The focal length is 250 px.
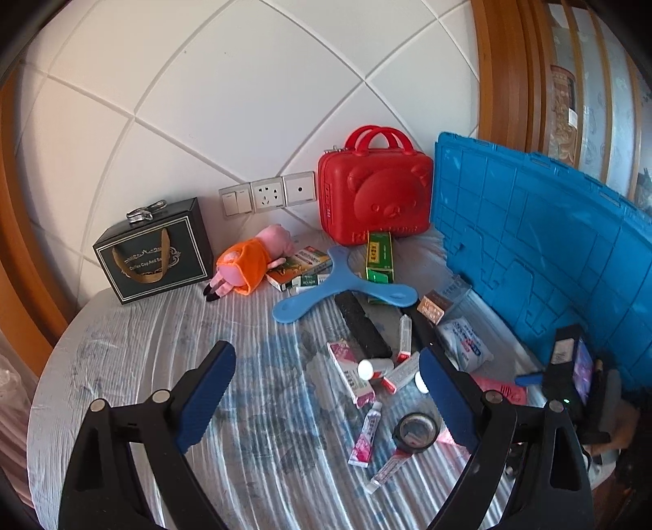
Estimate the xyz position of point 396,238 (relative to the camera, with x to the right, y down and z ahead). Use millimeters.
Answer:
(188, -92, 628)

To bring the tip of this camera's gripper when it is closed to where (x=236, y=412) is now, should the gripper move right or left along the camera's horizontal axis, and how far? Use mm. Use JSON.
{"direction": "left", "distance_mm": 119}

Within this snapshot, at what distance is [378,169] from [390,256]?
18.7cm

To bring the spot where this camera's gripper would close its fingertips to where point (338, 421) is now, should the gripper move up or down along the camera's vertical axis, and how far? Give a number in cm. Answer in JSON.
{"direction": "down", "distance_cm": 15.2}

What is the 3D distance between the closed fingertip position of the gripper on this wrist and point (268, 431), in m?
0.23

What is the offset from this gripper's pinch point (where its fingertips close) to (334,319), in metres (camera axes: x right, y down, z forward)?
(0.019, 0.043, 0.296)

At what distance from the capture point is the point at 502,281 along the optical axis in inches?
13.37

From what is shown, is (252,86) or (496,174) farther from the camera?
(252,86)

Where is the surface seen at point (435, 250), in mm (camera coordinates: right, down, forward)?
(279, -58, 579)

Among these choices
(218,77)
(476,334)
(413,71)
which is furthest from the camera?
(413,71)

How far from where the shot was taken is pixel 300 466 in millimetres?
230

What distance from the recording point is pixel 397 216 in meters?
0.56

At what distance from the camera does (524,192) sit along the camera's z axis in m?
0.25

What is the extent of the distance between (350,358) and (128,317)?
50.4 cm

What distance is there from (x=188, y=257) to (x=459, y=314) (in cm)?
55.4

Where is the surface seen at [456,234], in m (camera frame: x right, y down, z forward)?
(0.250, -0.075, 0.421)

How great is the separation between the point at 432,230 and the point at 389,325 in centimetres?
38.9

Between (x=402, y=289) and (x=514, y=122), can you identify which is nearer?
(x=402, y=289)

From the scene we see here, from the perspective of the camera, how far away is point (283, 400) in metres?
0.31

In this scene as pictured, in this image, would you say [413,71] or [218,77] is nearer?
[218,77]

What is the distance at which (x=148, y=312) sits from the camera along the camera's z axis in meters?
0.46

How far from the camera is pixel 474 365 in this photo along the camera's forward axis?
295 millimetres

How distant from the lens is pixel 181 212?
1.440 feet

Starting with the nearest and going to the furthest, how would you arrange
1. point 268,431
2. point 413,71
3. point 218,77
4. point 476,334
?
point 268,431 < point 476,334 < point 218,77 < point 413,71

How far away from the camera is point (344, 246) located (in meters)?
0.60

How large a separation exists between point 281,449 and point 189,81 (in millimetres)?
696

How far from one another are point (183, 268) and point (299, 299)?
279mm
